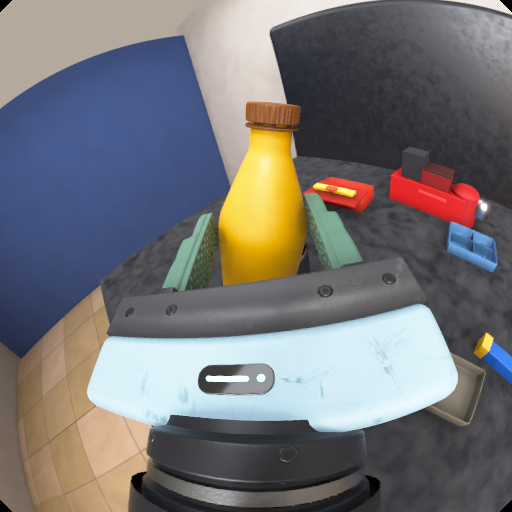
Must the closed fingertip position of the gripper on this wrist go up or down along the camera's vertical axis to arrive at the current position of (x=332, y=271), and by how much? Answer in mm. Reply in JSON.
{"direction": "down", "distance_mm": 34}

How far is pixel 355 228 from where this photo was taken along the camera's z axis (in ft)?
1.809

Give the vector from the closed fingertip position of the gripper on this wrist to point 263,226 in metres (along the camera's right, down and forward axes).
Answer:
(0.001, 0.013, -0.029)

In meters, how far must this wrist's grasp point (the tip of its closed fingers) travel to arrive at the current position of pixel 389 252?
0.445

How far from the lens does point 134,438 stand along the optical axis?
2.570 ft

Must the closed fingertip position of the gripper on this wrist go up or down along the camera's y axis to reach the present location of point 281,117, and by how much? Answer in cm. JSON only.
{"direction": "up", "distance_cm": 3.9}

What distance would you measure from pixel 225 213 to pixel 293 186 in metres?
0.045

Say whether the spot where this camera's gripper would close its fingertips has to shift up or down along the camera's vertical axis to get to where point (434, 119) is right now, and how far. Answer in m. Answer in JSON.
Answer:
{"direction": "up", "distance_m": 0.631}

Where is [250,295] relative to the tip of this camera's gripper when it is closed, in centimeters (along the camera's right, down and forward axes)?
(-0.5, 4.2, -8.5)

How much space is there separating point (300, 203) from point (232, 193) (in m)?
0.042

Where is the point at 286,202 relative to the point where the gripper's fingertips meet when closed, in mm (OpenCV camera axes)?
(15, -1, -32)

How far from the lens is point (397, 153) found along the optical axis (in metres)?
0.896

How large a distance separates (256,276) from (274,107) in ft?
0.338

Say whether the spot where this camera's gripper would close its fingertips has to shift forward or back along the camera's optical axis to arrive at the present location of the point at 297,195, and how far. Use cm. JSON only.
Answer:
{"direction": "back", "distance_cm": 2.7}

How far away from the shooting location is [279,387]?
41 millimetres

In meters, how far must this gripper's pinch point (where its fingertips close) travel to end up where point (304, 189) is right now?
0.719

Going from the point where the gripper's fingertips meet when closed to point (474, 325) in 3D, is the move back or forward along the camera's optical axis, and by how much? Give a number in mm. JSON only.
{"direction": "forward", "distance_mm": 94}

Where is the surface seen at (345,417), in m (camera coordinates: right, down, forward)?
(0.018, 0.033, 0.032)

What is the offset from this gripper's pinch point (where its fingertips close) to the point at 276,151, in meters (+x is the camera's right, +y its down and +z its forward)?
(0.008, -0.027, -0.045)

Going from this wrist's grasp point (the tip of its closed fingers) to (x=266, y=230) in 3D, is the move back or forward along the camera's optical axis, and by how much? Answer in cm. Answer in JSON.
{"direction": "back", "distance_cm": 2.9}
